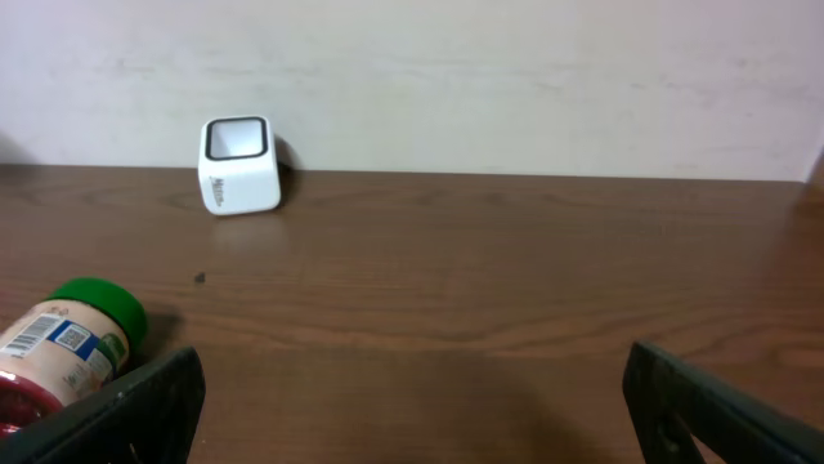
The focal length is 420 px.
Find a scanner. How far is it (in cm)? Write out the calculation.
Location: (237, 164)
Opposite edges: (197, 169), (276, 161)
Size in pixels = sqrt((276 - 197)**2 + (169 - 161)**2) = 79 px
Physical size ~ 8.7 cm
Distance from the camera = focal length * physical size / size in pixels = 420 * 8.7 / 79 = 46.3 cm
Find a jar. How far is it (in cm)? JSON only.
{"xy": [63, 342], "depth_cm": 24.4}
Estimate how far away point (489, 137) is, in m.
0.57
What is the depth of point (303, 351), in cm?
31.6
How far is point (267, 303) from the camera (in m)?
0.36
